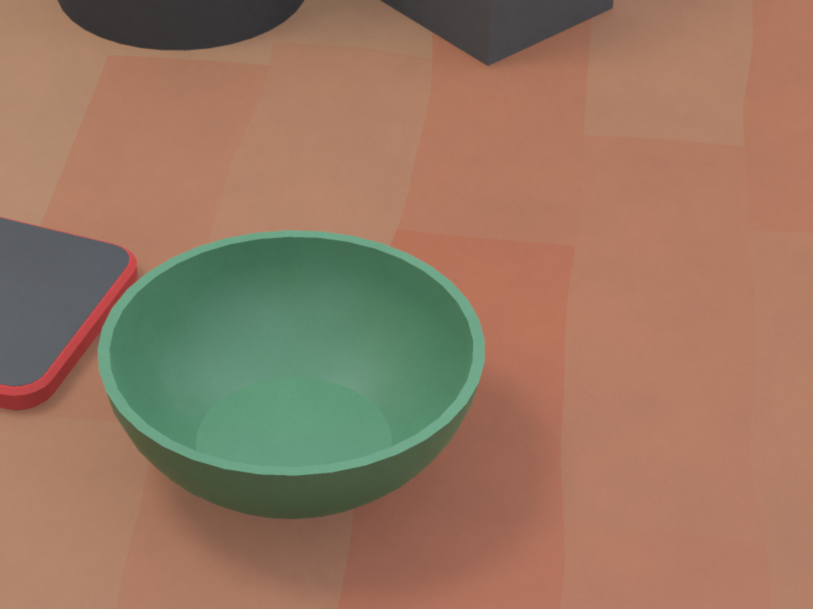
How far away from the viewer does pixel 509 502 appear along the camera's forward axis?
1.931 feet

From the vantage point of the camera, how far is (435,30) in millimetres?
767

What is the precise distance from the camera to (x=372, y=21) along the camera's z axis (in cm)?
77.6

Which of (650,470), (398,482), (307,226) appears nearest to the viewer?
(398,482)

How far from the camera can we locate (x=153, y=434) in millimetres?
552

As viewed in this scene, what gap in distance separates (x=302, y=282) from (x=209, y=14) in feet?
0.535

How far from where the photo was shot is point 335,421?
60.6 centimetres

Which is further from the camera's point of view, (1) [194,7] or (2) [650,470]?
(1) [194,7]

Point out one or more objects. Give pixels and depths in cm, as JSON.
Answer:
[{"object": "bowl", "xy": [291, 370], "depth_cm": 62.1}]

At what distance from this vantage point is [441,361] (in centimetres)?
60.1

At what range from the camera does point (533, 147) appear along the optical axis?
71.7 cm

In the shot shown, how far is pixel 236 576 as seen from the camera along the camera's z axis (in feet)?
1.856

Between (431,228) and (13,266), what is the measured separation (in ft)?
0.409

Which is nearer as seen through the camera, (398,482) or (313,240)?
(398,482)

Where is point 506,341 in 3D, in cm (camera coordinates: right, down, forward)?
(2.8, 1.0, 64.0)

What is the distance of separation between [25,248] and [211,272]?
2.85 inches

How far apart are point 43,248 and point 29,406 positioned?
2.48 inches

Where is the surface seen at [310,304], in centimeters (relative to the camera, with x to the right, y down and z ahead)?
(-2.6, 0.0, 62.2)
